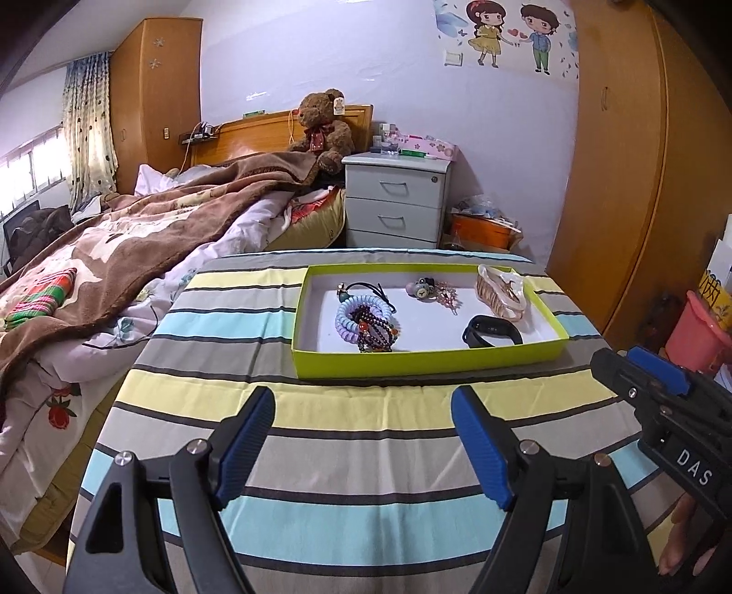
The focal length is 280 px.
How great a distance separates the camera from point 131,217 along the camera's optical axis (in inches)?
37.89

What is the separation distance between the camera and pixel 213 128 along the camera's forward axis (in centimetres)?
146.7

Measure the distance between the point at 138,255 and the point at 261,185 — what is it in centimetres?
47.1

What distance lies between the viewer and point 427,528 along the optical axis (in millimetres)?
139

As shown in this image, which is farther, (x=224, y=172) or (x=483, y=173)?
(x=483, y=173)

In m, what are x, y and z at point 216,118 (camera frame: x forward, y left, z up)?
(1.519, 1.090, 1.474)

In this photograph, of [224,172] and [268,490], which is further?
[224,172]

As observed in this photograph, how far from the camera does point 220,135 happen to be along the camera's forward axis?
1.494 meters

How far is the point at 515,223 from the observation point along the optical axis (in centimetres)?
126.9

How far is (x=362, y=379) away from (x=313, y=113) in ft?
4.042

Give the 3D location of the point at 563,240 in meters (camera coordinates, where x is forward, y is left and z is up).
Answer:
(1.073, -0.975, 0.362)

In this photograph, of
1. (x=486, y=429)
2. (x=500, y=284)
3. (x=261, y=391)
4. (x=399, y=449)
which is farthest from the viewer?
(x=500, y=284)

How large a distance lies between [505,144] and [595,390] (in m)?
1.349

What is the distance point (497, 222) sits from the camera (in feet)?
3.851

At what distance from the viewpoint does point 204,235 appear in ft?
2.221

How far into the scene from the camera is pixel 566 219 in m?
1.049

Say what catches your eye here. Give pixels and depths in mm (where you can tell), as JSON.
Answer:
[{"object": "shallow lime-green tray", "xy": [430, 363], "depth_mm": 234}, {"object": "lilac coil hair tie", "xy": [349, 324]}, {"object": "brown blanket", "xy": [151, 242], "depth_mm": 578}, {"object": "thin black elastic", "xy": [366, 288]}, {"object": "striped tablecloth", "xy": [366, 411], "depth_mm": 215}, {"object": "white nightstand", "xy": [396, 206], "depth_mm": 1019}]

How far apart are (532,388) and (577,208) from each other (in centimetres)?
116.6
